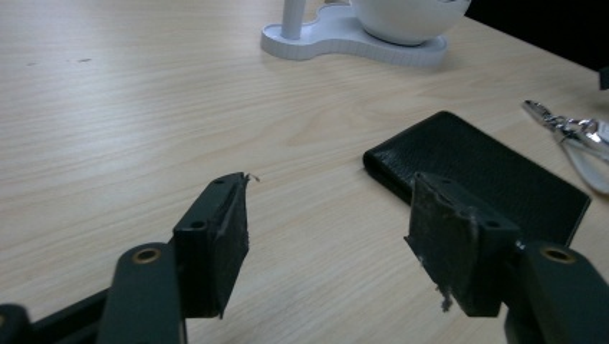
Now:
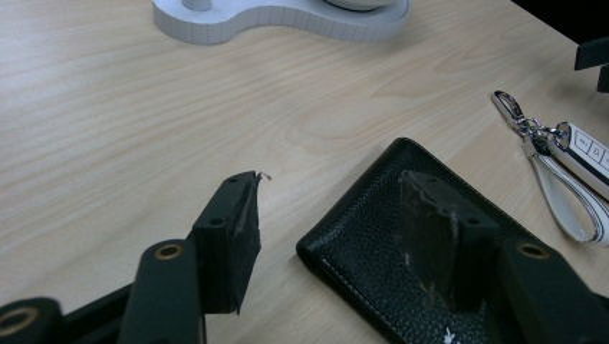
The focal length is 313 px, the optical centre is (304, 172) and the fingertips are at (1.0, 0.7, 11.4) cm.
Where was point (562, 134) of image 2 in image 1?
[589, 123]
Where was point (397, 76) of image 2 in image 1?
[437, 86]
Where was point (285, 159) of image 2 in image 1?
[352, 121]
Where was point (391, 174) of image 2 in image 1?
[434, 127]
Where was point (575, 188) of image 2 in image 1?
[603, 157]
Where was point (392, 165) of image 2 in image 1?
[435, 124]
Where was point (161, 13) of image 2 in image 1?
[267, 38]
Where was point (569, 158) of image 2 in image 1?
[598, 142]
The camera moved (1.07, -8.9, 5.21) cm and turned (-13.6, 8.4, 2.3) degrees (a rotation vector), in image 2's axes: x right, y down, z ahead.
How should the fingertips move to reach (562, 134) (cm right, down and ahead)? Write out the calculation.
Match in image 1: (589, 123)
Lens distortion: small
Corrected for the turn = (589, 123) rotated by (13.6, -8.4, -2.3) degrees = (526, 42)
Disparity in y = 42 - 134 = -92 px
Pixels from centre = 42 - 172 = -130 px
Depth = (focal length × move down - pixels from centre × move ahead) / disparity = (313 × (-8.9) - (-130) × 5.21) / (-92) = (-2785.7 - (-677.3)) / (-92) = -2108.4 / (-92) = 22.9 cm
Right of the camera ≈ 19.1 cm
Down from the camera ≈ -2.8 cm
Offset = (right, down, depth) - fingertips = (19.1, -2.8, 22.9) - (1.0, 0.7, 11.4) = (18.1, -3.5, 11.5) cm
Between the fingers? no
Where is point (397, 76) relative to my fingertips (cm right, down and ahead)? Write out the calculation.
Match in image 1: (437, 86)
Lens distortion: small
Corrected for the turn = (437, 86) rotated by (13.6, -8.4, -2.3) degrees = (391, 1)
Disparity in y = 1 - 76 = -75 px
Pixels from centre = 1 - 172 = -171 px
Depth = (focal length × move down - pixels from centre × move ahead) / disparity = (313 × (-8.9) - (-171) × 5.21) / (-75) = (-2785.7 - (-890.91)) / (-75) = -1894.79 / (-75) = 25.3 cm
Right of the camera = (x - centre x) × depth / focal length = (397 - 304) × 25.3 / 313 = 7.5 cm
Down from the camera = (y - centre y) × depth / focal length = (76 - 172) × 25.3 / 313 = -7.8 cm
Offset = (right, down, depth) - fingertips = (7.5, -7.8, 25.3) - (1.0, 0.7, 11.4) = (6.5, -8.5, 13.9) cm
Between the fingers? no
